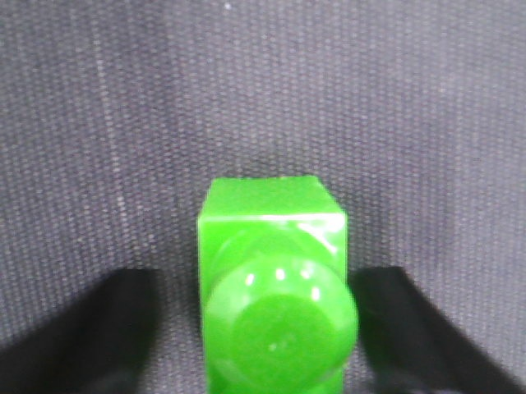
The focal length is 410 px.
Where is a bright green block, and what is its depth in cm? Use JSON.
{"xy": [280, 316], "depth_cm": 8.0}
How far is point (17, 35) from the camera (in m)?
0.112
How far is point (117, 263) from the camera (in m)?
0.123
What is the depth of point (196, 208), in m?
0.119
